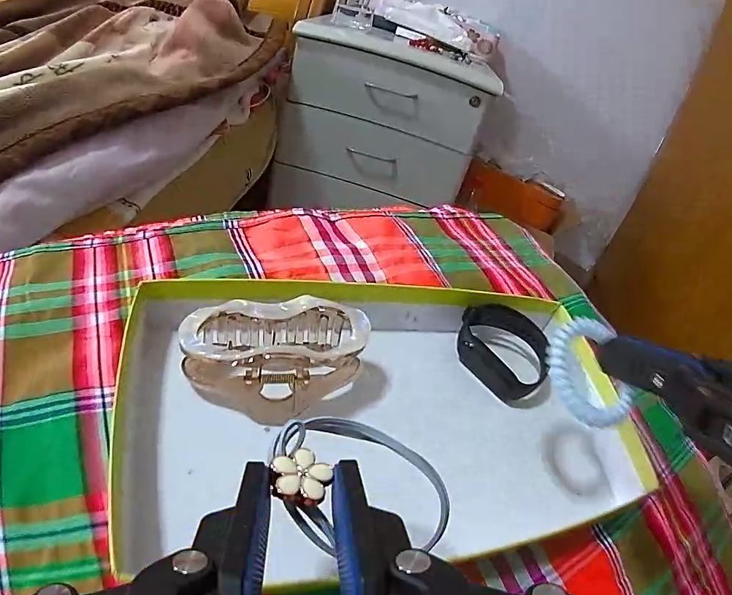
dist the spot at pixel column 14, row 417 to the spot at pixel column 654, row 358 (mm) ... 303
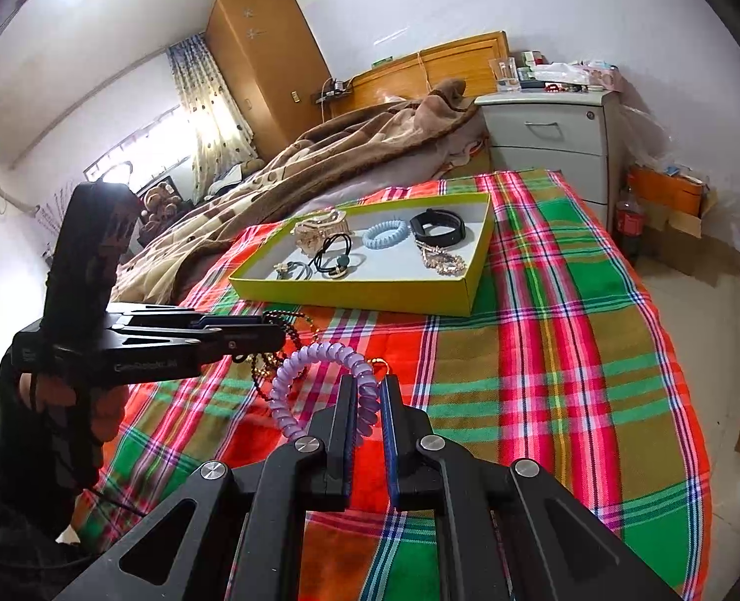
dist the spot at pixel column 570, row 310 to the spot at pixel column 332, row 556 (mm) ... 211
